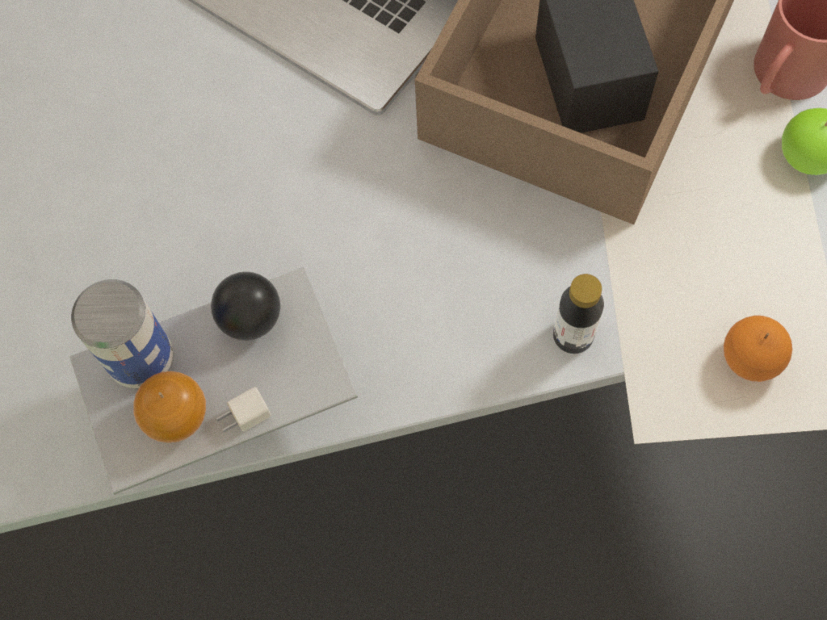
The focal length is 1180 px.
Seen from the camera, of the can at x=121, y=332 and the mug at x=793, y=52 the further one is the mug.
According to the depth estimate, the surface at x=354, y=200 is 1.30 meters from the camera.
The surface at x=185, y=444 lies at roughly 1.12 meters from the camera.
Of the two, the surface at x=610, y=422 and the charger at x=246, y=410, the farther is the surface at x=610, y=422.
